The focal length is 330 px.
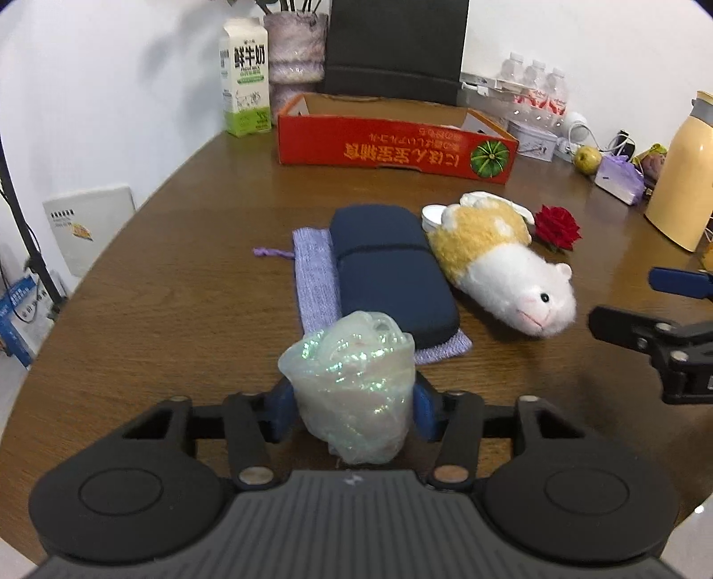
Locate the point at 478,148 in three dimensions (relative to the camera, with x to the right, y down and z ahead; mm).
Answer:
(163, -196, 385)

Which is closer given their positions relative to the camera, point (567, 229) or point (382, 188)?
point (567, 229)

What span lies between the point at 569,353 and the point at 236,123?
58.8 cm

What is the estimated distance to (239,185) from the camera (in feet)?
1.179

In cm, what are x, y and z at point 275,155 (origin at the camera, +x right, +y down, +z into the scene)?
(-11.4, -20.3, 43.8)

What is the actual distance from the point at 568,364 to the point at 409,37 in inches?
22.77

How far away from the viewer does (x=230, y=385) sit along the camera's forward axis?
6.67 inches

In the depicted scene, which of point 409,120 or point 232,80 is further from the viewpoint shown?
point 409,120

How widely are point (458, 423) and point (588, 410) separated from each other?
0.149 metres

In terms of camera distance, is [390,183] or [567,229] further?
[390,183]

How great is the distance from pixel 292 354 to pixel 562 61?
0.880 metres

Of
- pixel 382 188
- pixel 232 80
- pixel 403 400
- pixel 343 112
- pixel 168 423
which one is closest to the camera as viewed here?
pixel 168 423

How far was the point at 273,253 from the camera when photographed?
257 millimetres

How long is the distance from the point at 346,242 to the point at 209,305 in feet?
0.344

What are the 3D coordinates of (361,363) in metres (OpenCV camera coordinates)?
(0.002, 0.024, 0.117)

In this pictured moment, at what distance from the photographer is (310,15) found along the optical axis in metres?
0.419

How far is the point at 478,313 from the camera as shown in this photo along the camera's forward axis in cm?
22.2

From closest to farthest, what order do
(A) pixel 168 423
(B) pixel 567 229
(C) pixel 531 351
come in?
(A) pixel 168 423 → (C) pixel 531 351 → (B) pixel 567 229

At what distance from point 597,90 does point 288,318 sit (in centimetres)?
92.9

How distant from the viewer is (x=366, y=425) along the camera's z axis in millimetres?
116

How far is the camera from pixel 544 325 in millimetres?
174

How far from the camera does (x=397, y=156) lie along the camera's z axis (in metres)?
0.398

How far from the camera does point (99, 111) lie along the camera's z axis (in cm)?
56.6
